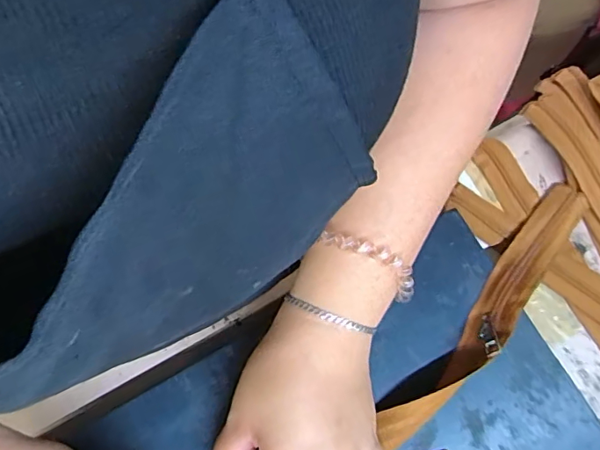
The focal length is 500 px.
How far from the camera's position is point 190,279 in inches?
7.28

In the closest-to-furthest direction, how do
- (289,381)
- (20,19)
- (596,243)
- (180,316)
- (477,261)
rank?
(20,19) → (180,316) → (289,381) → (477,261) → (596,243)

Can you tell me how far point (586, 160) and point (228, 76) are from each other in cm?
34.3

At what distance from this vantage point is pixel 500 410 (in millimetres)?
326

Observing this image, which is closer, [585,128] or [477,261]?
[477,261]

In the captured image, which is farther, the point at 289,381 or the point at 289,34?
the point at 289,381

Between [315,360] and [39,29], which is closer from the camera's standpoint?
[39,29]

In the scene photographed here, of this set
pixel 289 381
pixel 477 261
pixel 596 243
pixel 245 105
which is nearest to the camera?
pixel 245 105

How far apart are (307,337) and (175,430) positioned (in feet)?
0.364

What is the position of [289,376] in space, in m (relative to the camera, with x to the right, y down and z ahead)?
(-0.006, 0.082, 0.264)

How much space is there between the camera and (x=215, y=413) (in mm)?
311

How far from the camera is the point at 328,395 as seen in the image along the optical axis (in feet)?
0.865

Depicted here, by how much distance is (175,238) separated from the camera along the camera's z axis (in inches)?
6.62

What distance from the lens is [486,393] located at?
329 mm

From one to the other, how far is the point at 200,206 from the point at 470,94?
172 mm

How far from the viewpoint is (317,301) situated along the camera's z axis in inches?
10.88

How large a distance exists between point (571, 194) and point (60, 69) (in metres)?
0.374

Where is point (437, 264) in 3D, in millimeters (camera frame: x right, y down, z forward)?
(95, 28, 347)

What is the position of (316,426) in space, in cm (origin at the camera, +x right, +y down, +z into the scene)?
(0.8, 10.5, 25.5)

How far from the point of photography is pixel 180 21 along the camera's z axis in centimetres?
13.2

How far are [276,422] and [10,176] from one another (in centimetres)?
18.1

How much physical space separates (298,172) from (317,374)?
134mm

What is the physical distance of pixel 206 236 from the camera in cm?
17.5
